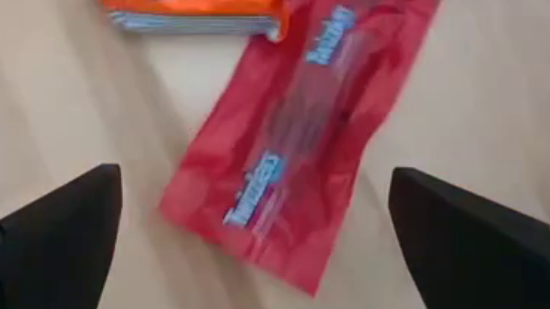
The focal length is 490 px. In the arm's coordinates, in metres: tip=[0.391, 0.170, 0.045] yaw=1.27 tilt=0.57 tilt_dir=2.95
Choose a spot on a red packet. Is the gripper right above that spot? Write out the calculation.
Red packet: at (259, 191)
Spot straight below the gripper: (256, 185)
Error right in the picture ≈ 0.001 m
Error up in the picture ≈ -0.002 m
Picture right, in the arm's axes = (cos(yaw), sin(yaw)) = (cos(1.27), sin(1.27)) = (0.296, 0.955)
Picture up, in the arm's axes = (-sin(yaw), cos(yaw)) = (-0.955, 0.296)
Move = error right × picture right + error up × picture up = 0.001 × (0.296, 0.955) + (-0.002) × (-0.955, 0.296) = (0.002, 0.000) m
Target = tip + move = (0.391, 0.170) + (0.002, 0.000) = (0.393, 0.170) m
Distance to move = √(0.002² + 0.000²) = 0.002 m
Lined up (within 0.02 m)? 0.002 < 0.02, so yes
